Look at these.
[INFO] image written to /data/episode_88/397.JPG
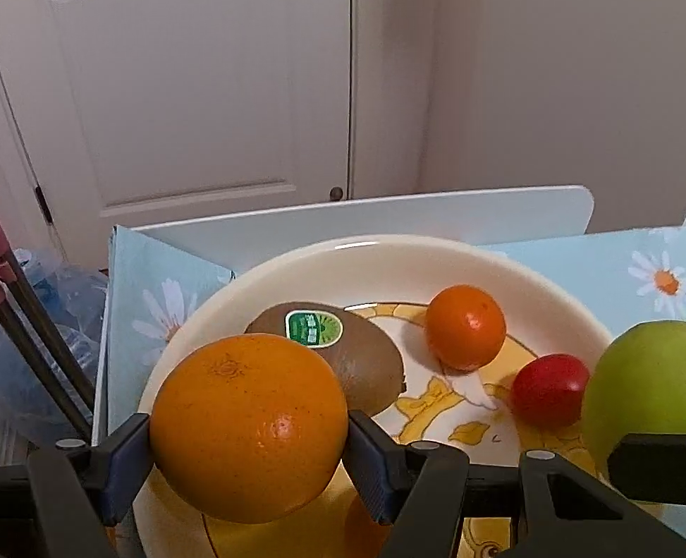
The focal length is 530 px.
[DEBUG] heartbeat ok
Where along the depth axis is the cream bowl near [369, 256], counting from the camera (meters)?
0.245 metres

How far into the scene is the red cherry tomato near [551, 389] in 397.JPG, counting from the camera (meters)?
0.199 metres

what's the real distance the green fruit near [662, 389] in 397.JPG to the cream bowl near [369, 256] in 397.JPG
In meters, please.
0.150 metres

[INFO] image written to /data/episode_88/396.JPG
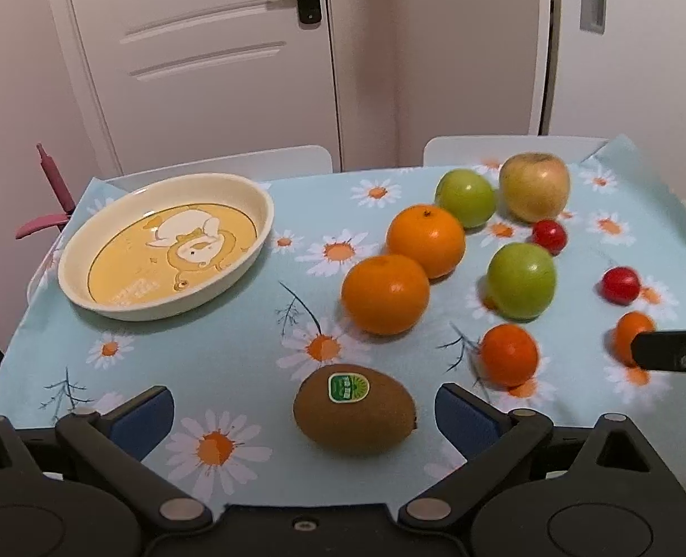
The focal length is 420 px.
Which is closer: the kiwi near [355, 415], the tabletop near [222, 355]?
the kiwi

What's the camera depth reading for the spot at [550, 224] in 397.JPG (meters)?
0.299 metres

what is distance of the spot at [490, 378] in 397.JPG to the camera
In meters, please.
0.228 metres

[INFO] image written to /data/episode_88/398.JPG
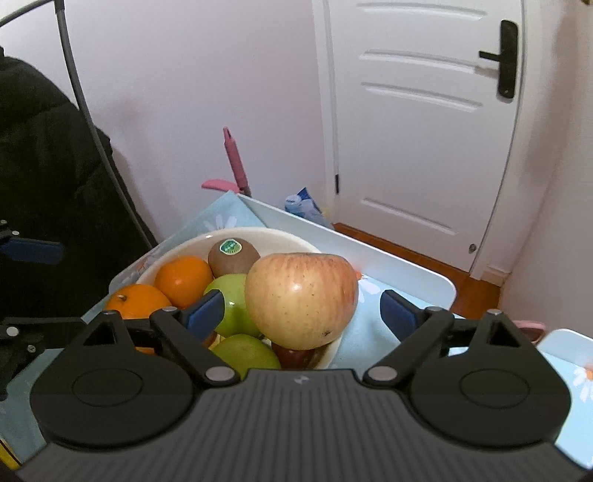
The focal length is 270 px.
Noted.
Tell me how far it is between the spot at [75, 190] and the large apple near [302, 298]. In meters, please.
0.500 metres

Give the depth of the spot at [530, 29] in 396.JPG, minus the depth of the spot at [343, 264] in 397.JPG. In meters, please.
0.200 metres

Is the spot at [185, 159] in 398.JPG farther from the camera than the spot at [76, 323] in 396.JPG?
yes

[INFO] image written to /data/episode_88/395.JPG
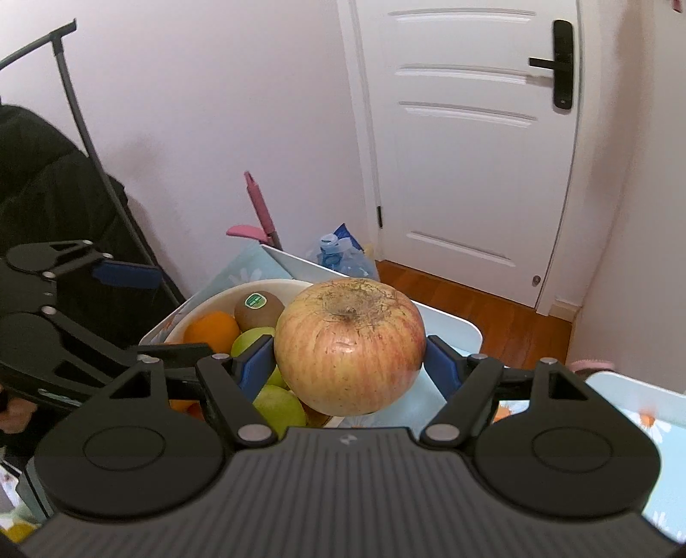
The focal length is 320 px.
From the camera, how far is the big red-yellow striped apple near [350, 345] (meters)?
0.111 metres

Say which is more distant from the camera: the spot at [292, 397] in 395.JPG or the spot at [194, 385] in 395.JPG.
the spot at [292, 397] in 395.JPG

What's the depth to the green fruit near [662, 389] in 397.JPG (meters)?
0.119 metres

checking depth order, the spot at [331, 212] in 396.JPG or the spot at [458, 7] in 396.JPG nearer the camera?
the spot at [331, 212] in 396.JPG

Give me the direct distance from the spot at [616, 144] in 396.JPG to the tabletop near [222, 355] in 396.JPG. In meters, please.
0.518 metres

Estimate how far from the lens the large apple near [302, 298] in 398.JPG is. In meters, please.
0.148 metres

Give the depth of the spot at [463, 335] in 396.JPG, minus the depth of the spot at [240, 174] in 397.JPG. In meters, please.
-0.960 metres

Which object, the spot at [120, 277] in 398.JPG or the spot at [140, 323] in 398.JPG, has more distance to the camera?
the spot at [120, 277] in 398.JPG

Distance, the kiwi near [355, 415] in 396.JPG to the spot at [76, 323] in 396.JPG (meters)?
0.255 metres

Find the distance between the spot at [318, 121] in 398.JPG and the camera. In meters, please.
1.205 metres

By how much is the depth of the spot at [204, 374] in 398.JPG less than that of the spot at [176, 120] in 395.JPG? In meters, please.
0.583 metres

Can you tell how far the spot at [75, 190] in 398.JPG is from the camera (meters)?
0.391 metres

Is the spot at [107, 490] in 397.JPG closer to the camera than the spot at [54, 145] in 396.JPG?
yes

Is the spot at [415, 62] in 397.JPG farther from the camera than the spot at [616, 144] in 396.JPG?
yes

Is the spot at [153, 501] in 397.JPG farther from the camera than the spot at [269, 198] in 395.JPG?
no

